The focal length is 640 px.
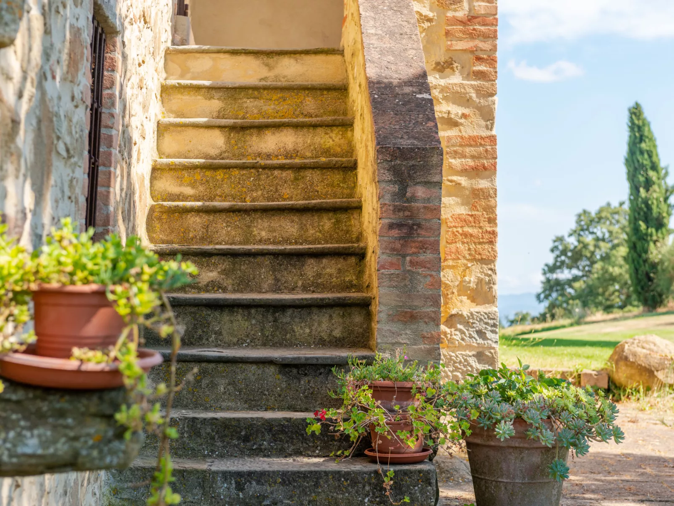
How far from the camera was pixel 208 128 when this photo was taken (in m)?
4.12

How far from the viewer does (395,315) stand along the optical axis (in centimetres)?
290

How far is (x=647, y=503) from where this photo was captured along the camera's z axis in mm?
3291

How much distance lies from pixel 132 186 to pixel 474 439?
6.92 ft

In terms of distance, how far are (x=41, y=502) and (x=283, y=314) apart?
1.51m

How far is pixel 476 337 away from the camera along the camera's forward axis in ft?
13.3

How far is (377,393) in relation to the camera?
2621 millimetres

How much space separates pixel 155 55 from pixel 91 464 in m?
3.40

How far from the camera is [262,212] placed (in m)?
3.75

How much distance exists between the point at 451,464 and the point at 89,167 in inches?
99.4

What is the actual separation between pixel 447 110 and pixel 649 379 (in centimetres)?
393

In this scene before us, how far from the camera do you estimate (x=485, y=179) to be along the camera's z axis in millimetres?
4141

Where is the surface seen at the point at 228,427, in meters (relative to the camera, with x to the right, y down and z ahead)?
(-0.46, 0.75, 2.72)

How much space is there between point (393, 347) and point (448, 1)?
254 centimetres

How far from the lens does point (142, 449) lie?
2689 millimetres

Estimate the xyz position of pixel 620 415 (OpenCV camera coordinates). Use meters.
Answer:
(2.63, 1.50, 5.90)

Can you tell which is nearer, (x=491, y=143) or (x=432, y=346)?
(x=432, y=346)

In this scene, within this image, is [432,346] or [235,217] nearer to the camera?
[432,346]

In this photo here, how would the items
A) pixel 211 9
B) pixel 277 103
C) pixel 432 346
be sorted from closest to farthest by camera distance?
pixel 432 346 < pixel 277 103 < pixel 211 9

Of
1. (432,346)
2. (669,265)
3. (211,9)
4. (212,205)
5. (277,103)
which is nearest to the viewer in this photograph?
(432,346)

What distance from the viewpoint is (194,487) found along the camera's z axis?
8.22 ft

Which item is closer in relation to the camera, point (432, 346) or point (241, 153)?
point (432, 346)

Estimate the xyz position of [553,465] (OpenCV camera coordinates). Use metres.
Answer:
(0.90, 0.88, 2.65)
